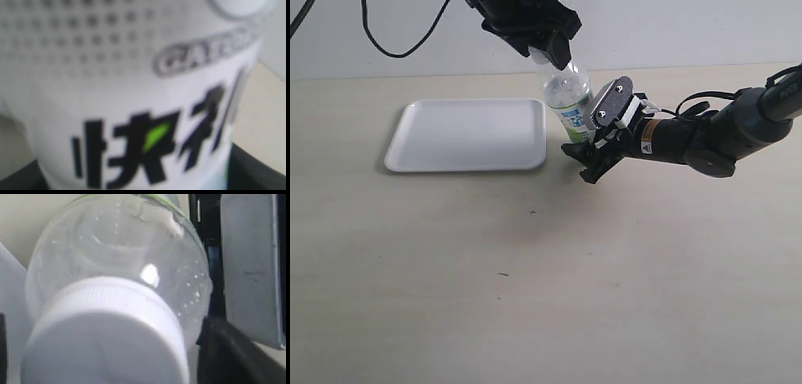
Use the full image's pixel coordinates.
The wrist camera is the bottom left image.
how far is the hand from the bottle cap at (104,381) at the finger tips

2.8 cm

